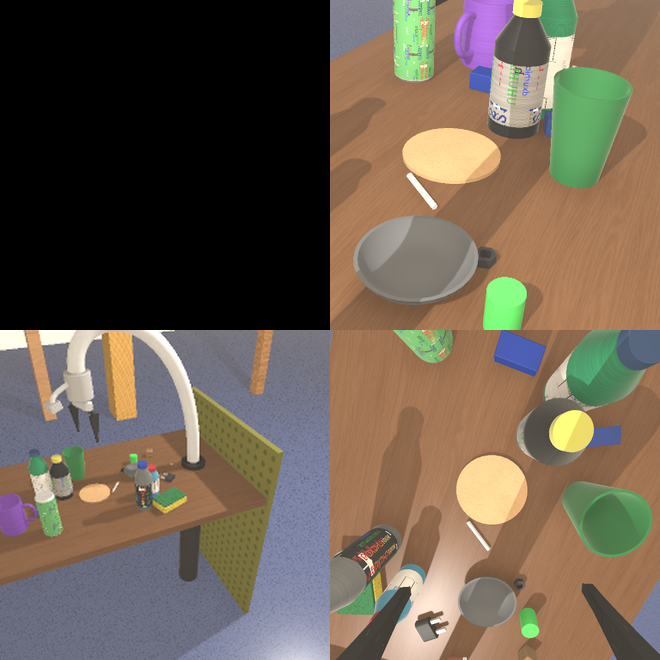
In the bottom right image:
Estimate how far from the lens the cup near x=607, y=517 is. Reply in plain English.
Somewhere near 291 mm.
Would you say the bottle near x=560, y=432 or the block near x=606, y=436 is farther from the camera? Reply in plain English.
The block is the farther one.
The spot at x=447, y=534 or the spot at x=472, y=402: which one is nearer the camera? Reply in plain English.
The spot at x=472, y=402 is the nearer one.
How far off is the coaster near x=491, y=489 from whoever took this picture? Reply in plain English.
I'd say 323 mm.
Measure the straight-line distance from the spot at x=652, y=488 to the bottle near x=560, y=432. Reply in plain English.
About 244 mm.
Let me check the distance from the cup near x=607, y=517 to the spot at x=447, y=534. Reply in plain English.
I get 230 mm.
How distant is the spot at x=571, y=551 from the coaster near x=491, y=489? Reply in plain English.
Roughly 160 mm.
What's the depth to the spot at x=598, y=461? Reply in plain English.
Roughly 315 mm.
